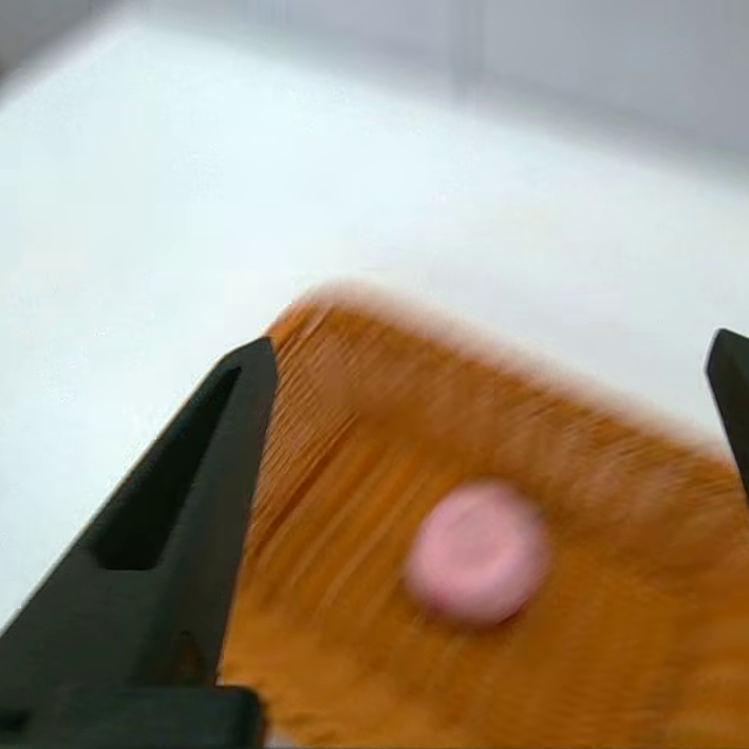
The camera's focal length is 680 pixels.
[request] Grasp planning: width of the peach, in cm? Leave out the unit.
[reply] 6.3
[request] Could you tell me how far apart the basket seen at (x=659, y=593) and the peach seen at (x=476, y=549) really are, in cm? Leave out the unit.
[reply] 10.1
